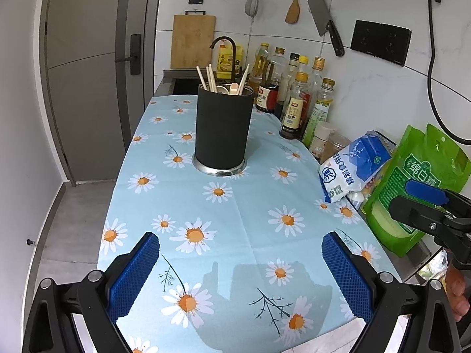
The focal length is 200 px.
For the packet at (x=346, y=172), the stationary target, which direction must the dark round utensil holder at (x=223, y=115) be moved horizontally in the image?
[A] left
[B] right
B
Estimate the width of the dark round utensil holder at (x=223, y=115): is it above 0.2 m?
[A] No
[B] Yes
A
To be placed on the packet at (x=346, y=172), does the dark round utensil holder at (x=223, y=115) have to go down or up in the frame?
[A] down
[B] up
A
